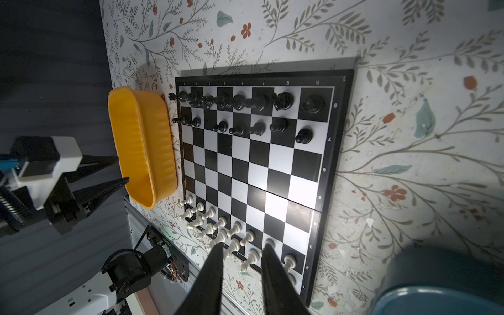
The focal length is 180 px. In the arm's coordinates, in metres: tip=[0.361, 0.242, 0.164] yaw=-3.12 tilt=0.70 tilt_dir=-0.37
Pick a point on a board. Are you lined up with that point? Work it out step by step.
Board: at (263, 178)
Where the gripper would land if it went straight down: (315, 179)
Gap right in the picture ≈ -0.068 m
Gap up in the picture ≈ -0.016 m
Picture right, in the arm's axes = (cos(yaw), sin(yaw)) = (cos(-3.12), sin(-3.12)) = (-1.000, -0.022)
Picture up, in the arm's axes = (-sin(yaw), cos(yaw)) = (0.022, -1.000)
Move = gap right * picture right + gap up * picture up = -0.068 * (-1.000, -0.022) + (-0.016) * (0.022, -1.000) = (0.068, 0.017) m
Target = tip + move = (0.361, 0.242) + (0.068, 0.017) = (0.429, 0.259) m
Distance to move = sqrt(0.068^2 + 0.017^2) = 0.070 m
Lined up (within 0.02 m)? 0.070 >= 0.02, so no
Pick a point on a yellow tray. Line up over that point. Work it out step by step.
Yellow tray: at (137, 108)
Where the gripper would land if it went straight down: (315, 179)
Gap right in the picture ≈ -0.305 m
Gap up in the picture ≈ 0.075 m
Picture right, in the arm's axes = (cos(yaw), sin(yaw)) = (cos(-3.12), sin(-3.12)) = (-1.000, -0.022)
Picture up, in the arm's axes = (-sin(yaw), cos(yaw)) = (0.022, -1.000)
Move = gap right * picture right + gap up * picture up = -0.305 * (-1.000, -0.022) + 0.075 * (0.022, -1.000) = (0.307, -0.068) m
Target = tip + move = (0.361, 0.242) + (0.307, -0.068) = (0.668, 0.174) m
Distance to move = sqrt(0.307^2 + (-0.068)^2) = 0.314 m
Already lined up (within 0.02 m)? 0.314 >= 0.02, so no
